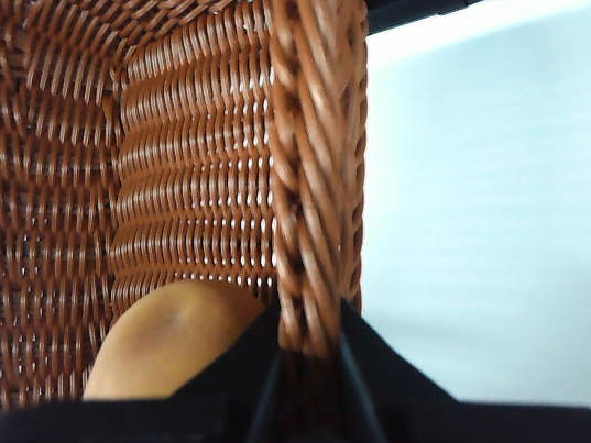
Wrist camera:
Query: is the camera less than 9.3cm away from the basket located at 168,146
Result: no
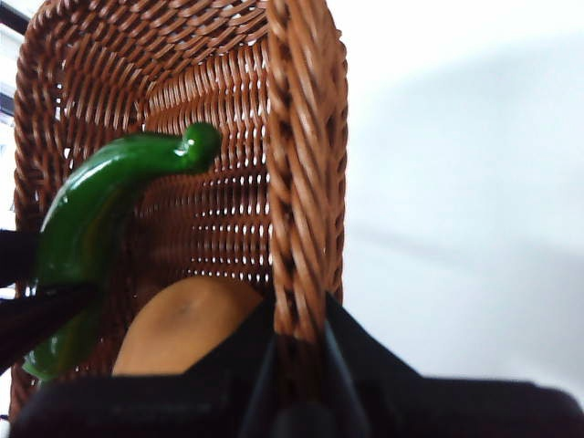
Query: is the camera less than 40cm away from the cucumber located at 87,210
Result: yes
